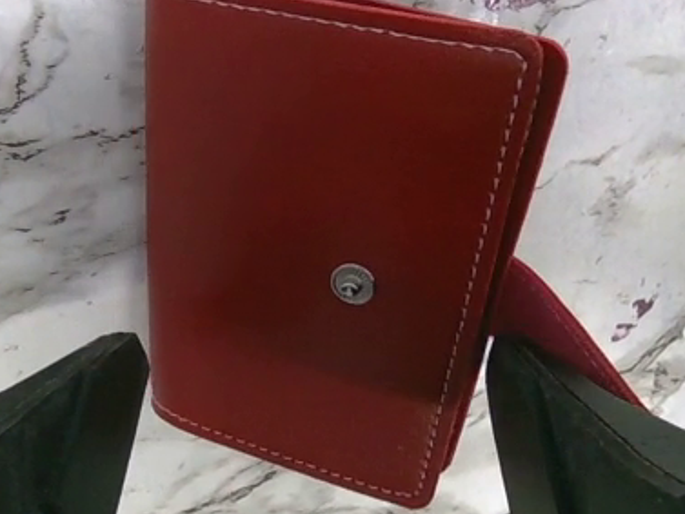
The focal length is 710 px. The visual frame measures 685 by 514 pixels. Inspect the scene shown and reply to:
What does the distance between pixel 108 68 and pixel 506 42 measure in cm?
7.9

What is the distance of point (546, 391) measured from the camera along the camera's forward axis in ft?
0.360

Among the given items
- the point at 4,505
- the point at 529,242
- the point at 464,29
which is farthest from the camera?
the point at 529,242

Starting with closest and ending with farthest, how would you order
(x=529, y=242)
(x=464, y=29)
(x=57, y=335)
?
(x=464, y=29), (x=57, y=335), (x=529, y=242)

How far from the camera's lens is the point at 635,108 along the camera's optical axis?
7.87 inches

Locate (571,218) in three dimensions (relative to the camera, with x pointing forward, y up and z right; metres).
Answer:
(0.214, 0.011, 0.069)

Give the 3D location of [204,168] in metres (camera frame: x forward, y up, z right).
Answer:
(0.137, 0.017, -0.026)

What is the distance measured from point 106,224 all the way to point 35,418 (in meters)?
0.069

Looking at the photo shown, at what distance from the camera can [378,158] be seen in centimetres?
12.5

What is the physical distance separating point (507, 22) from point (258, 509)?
0.164 m

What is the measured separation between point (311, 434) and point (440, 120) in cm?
7.8

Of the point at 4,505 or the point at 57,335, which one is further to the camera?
the point at 57,335

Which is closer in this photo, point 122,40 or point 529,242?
point 122,40

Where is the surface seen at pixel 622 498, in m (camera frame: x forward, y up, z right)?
(0.079, -0.027, 0.031)

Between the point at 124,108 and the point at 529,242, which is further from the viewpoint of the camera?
the point at 529,242

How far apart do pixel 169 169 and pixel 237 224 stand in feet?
0.056

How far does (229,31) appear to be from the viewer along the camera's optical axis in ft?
0.402

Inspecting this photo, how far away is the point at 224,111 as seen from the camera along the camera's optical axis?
0.130m

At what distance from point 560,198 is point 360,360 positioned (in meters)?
0.094

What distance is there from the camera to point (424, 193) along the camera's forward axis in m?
0.125

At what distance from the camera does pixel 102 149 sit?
15.1 cm

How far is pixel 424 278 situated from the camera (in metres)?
0.133

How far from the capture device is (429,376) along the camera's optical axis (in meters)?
0.143
